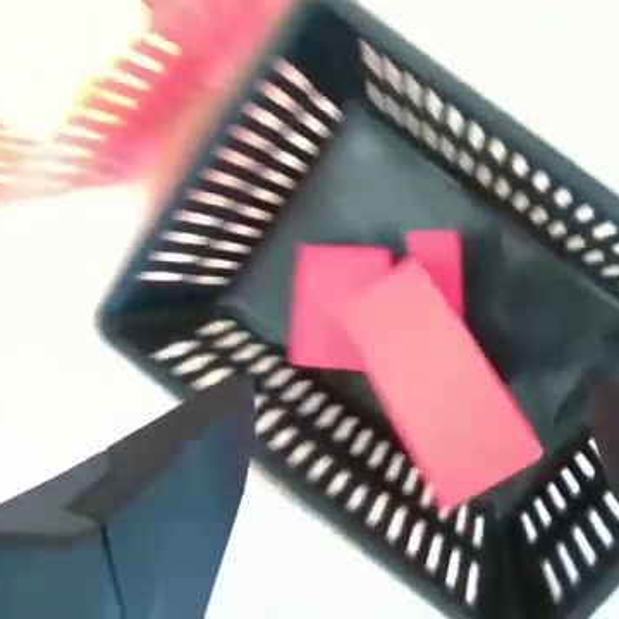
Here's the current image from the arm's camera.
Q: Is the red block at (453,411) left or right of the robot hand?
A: right
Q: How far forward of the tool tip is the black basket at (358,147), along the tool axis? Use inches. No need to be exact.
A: 4
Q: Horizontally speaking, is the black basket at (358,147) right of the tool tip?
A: No
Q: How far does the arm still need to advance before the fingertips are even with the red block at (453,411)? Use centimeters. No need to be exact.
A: 3
